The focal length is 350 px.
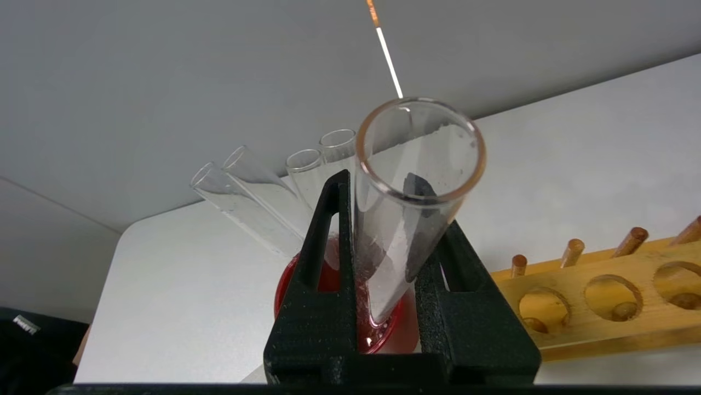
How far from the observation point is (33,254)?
504 mm

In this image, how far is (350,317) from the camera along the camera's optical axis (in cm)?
7.6

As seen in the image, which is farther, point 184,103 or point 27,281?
point 27,281

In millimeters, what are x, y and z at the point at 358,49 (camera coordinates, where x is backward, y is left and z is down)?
(-282, -9, -116)

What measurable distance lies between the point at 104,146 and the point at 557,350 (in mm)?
400

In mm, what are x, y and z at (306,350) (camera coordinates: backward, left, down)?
(-70, 8, 31)

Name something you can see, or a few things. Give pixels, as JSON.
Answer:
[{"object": "dark red cup", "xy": [333, 285]}, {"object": "clear test tube", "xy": [408, 203]}]

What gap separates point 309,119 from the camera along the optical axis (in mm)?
340

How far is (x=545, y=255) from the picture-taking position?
263 millimetres

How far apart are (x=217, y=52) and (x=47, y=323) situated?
85.8cm

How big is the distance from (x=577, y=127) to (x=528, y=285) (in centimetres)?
19.7

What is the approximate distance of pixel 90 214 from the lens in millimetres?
437

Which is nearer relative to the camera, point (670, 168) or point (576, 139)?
point (670, 168)

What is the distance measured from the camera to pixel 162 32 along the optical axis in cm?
25.5

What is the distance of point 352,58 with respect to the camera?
28.9 centimetres

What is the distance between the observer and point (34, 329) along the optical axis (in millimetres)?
787

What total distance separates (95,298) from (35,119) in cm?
49.7

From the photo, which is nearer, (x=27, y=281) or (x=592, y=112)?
(x=592, y=112)
